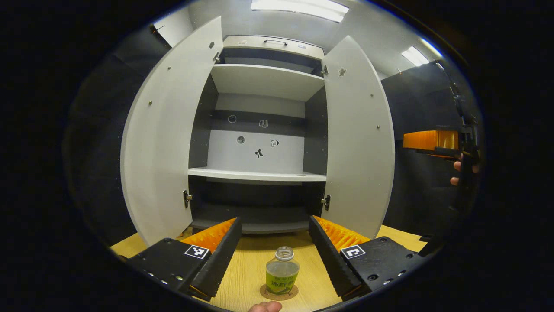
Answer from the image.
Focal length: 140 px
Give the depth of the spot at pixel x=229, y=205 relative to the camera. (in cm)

58.3

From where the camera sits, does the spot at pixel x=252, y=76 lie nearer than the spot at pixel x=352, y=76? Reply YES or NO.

NO

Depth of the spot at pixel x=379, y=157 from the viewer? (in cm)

24.7

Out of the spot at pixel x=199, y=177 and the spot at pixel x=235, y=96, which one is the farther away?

spot at pixel x=235, y=96

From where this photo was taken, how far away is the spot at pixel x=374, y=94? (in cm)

24.2

